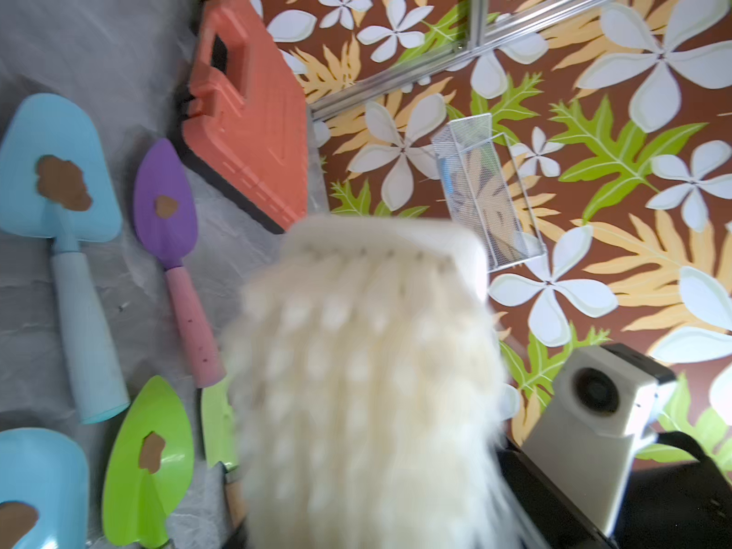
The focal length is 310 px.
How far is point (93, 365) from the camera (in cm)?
18.9
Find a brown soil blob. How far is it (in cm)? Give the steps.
Pixel: (61, 176)
Opposite edges: (55, 201), (74, 164)
Size in pixels = sqrt((74 - 55)^2 + (201 - 164)^2) = 42 px
Real size: about 2.8 cm
Distance from the camera = focal length * real size / size in pixels = 310 * 2.8 / 42 = 20.7 cm
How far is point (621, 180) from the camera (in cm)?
59.0
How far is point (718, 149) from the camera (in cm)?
55.0
